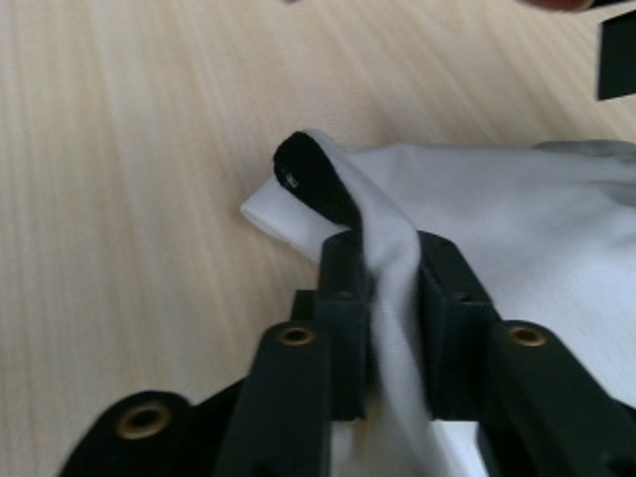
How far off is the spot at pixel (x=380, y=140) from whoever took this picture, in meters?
about 0.138 m

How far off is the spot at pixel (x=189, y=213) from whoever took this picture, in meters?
about 0.122 m

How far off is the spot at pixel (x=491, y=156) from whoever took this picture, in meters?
about 0.125 m

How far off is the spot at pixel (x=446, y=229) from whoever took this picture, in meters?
about 0.113 m

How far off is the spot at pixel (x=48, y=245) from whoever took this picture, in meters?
about 0.114 m

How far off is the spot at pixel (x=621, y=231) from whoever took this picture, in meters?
about 0.112 m

